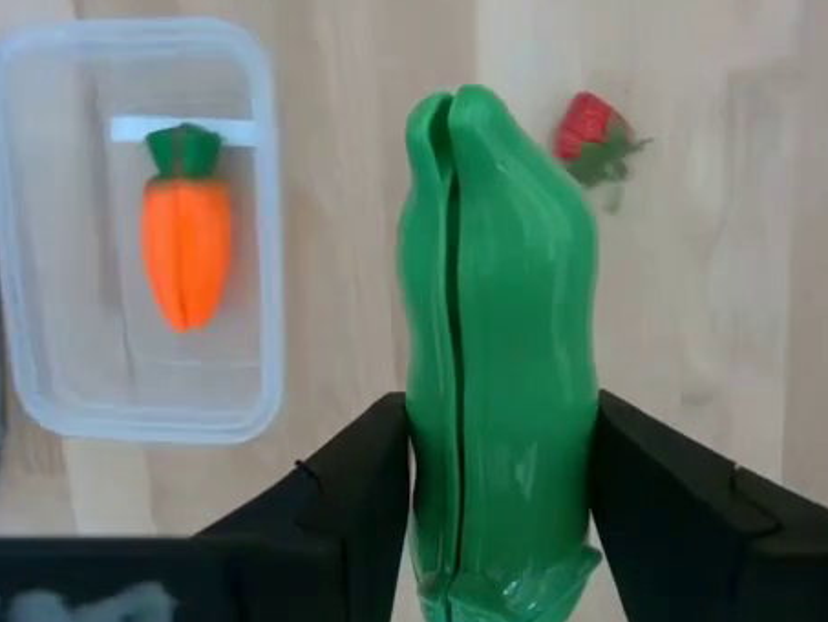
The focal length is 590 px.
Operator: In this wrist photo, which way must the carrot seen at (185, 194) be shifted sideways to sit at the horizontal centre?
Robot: Right.
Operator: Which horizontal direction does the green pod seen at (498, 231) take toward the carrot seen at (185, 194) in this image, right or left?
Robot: Left.
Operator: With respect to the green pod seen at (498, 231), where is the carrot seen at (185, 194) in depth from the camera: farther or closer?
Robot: Farther.
